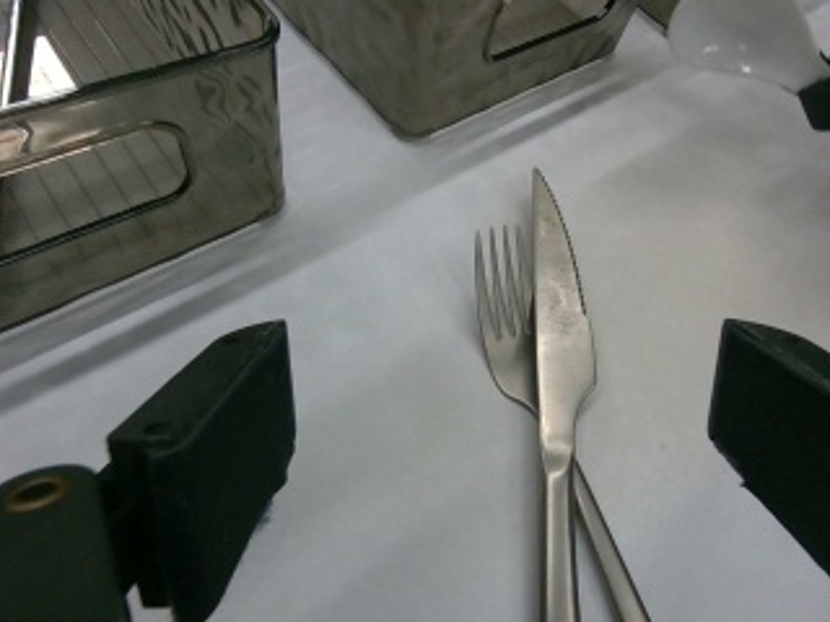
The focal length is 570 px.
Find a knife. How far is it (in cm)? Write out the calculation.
Position in the image: (564, 338)
Edge pixels: (538, 395), (585, 394)
Size in the image = sqrt((585 - 538)^2 + (395 - 394)^2) = 47 px
Actual size: about 1.6 cm
Depth = focal length * actual size / size in the image = 570 * 1.6 / 47 = 19.4 cm
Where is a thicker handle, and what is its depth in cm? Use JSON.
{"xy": [561, 561], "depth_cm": 16.7}
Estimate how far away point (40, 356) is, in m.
0.17
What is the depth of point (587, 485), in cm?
18.4
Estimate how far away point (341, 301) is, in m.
0.20
